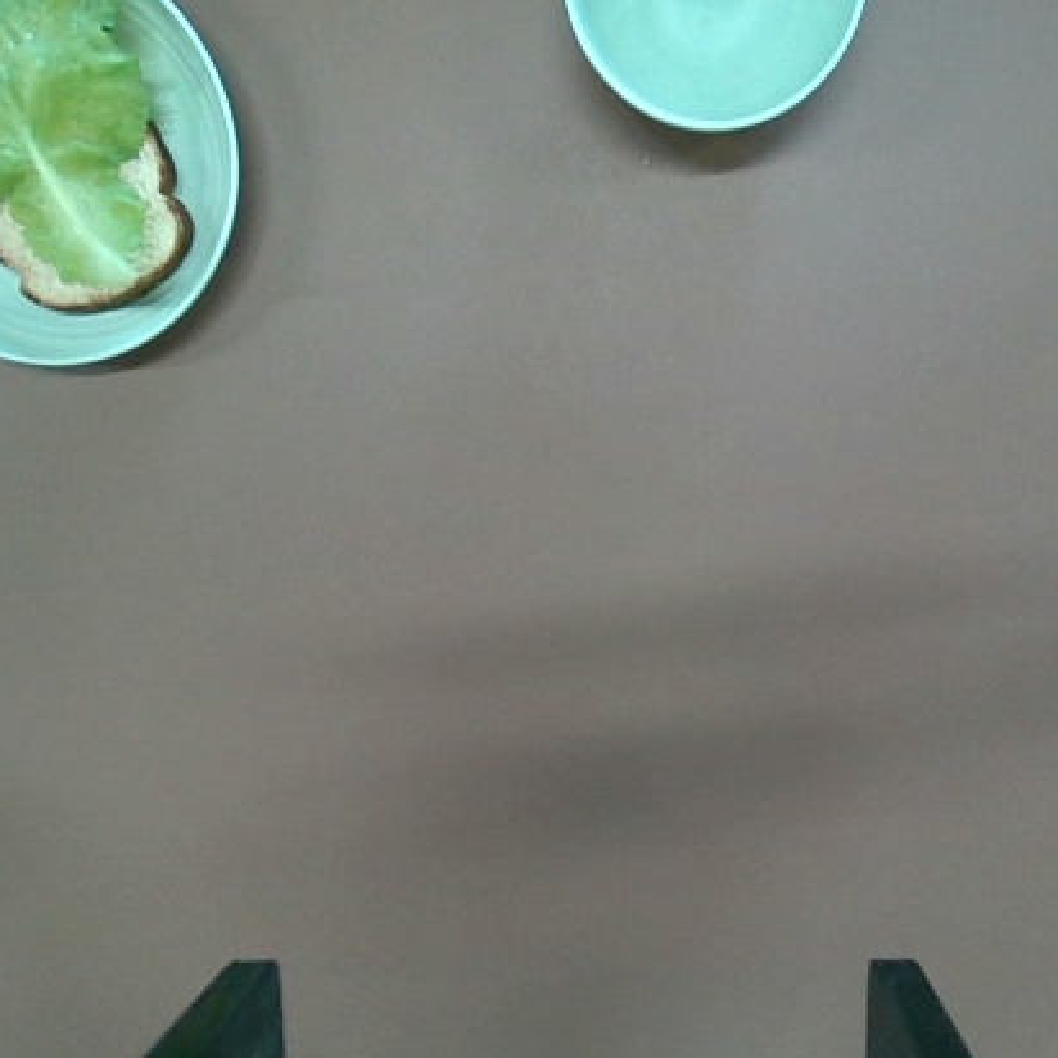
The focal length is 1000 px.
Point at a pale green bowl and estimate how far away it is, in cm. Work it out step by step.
Pixel: (702, 55)
Edges: (586, 55), (841, 55)
Size in pixels = 841 − 586 = 255 px
Real size ≈ 11.6 cm
Distance = focal length × real size ÷ size in pixels = 1000 × 11.6 ÷ 255 = 45.5 cm
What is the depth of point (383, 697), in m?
0.56
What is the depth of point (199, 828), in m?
0.58
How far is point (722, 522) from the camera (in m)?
0.54
